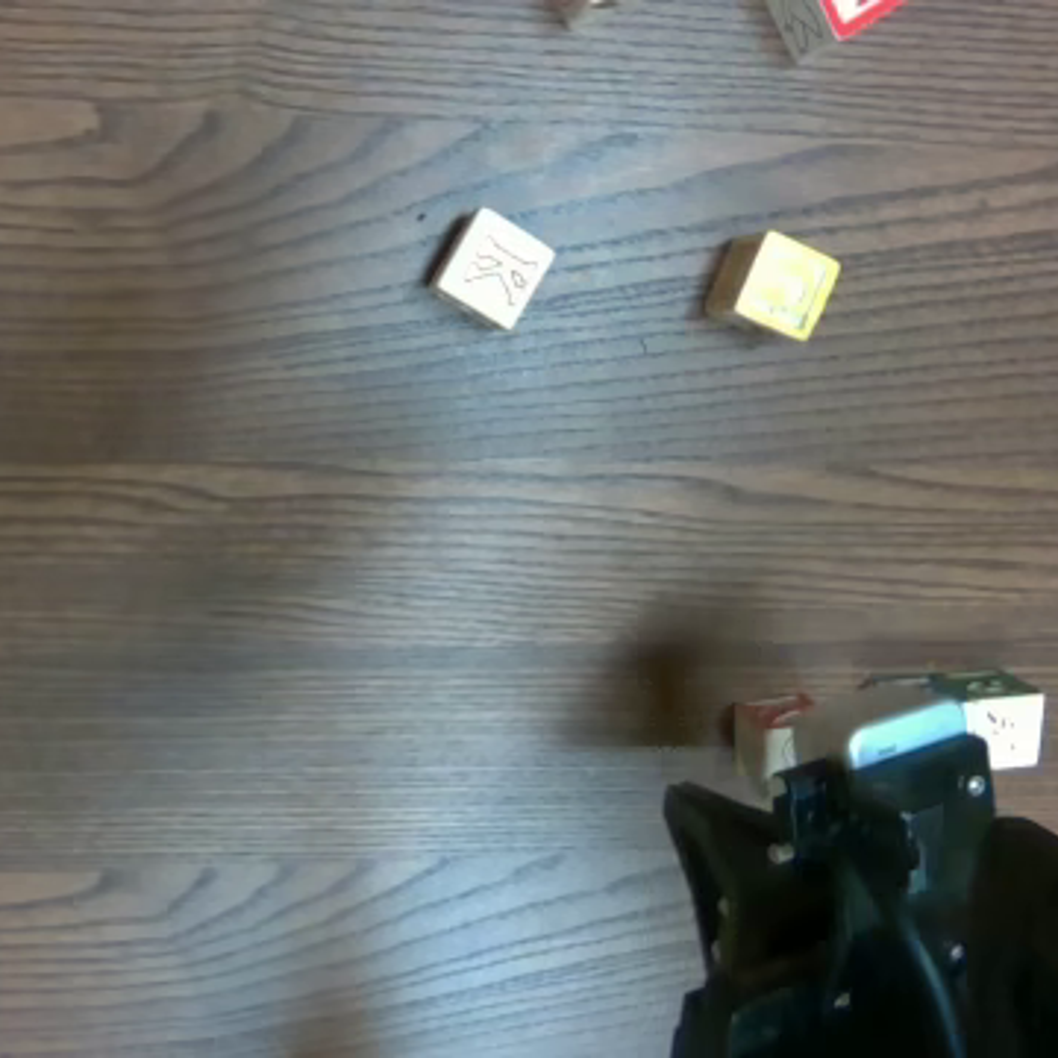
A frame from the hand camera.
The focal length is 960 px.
If someone blew on the yellow wooden cube at (774,289) from the side facing away from the middle of the photo, which way would it drift in the image, left or right? Answer in JSON.
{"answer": "left"}
Does a push to the left in the image carry the yellow wooden cube at (774,289) toward or away from the pale cream wooden cube at (492,274)? Answer in JSON.
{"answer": "toward"}
